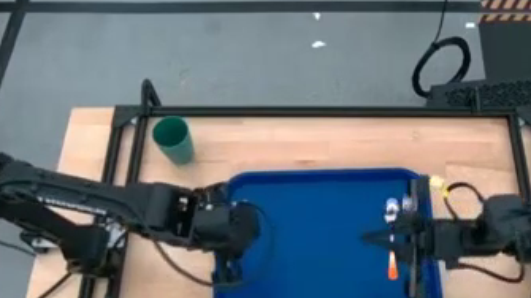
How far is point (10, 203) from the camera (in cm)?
67.5
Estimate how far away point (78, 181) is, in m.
0.679
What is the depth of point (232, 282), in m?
0.819
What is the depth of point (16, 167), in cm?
65.6
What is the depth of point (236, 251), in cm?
85.7
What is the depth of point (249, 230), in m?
0.754
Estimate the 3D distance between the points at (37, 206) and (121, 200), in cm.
19.9
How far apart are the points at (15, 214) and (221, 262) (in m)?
0.314
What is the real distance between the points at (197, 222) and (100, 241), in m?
0.299
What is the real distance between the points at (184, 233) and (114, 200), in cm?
10.4
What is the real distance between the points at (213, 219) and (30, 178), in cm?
24.1
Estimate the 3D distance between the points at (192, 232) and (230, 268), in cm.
13.3
